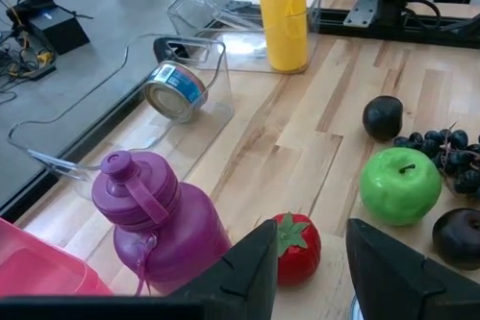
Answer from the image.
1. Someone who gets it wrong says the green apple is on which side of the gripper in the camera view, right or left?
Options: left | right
left
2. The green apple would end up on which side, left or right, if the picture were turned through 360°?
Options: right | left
right
